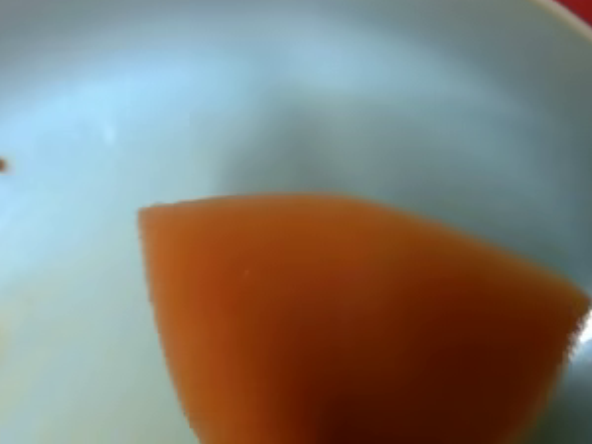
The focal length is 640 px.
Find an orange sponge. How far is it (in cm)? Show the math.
Location: (366, 334)
Edge pixels: (183, 408), (498, 251)
Apparent size = √((498 − 183)² + (408 − 251)²) = 352 px
Real size ≈ 6.1 cm
Distance = focal length × real size / apparent size = 640 × 6.1 / 352 = 11.1 cm
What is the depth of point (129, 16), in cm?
9.0
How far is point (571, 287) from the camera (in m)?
0.12
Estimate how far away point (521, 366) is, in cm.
11.8
